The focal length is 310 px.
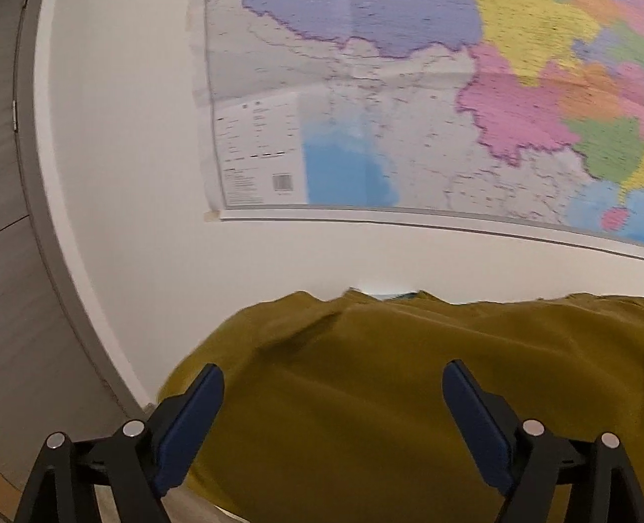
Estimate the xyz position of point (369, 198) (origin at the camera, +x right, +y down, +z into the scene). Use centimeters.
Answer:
(5.3, -7.1, 33.7)

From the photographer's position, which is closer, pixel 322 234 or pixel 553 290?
pixel 553 290

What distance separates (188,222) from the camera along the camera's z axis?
1.577 ft

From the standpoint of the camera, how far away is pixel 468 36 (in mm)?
210

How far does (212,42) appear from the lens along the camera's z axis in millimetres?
318

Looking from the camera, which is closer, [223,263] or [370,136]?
[370,136]

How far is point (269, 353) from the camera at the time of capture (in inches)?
9.29

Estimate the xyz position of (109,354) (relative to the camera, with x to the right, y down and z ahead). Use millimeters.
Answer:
(-774, 323, 880)

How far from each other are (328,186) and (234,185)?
14.2 cm

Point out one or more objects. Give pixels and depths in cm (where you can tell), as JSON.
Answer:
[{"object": "mustard-yellow garment", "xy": [431, 388]}, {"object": "large coloured map", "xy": [431, 89], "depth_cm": 25.6}]

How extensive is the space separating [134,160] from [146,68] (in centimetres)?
17.6

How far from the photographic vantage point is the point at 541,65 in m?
0.189

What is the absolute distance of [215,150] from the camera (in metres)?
0.394

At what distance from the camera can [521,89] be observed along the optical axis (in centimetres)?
21.3

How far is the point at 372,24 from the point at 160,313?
705mm

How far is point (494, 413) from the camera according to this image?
2.86 inches

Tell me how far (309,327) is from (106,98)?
617 millimetres

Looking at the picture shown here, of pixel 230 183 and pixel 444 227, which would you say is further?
pixel 230 183
